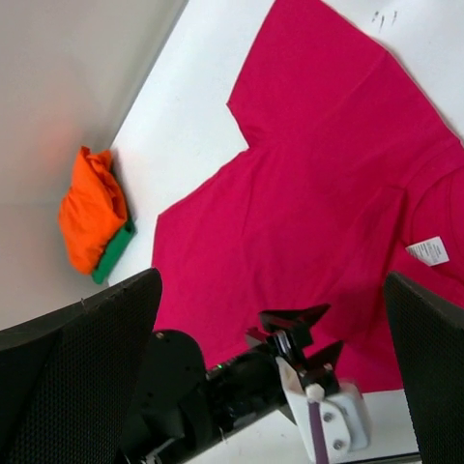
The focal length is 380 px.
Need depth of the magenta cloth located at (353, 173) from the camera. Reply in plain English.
Along the camera's viewing axis, the magenta cloth located at (353, 173) is 41.3 centimetres out.
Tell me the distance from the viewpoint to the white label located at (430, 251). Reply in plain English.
The picture puts the white label located at (430, 251) at a depth of 36.2 centimetres.
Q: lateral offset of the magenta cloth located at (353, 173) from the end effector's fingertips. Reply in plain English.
The lateral shift required before the jaws line up with the magenta cloth located at (353, 173) is 7.7 centimetres right.
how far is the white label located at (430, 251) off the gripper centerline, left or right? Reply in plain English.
Relative to the jaws, the side-to-side position of the white label located at (430, 251) is 14.3 centimetres right.
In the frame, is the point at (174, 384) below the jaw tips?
Yes.
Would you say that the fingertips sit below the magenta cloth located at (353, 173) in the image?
Yes.
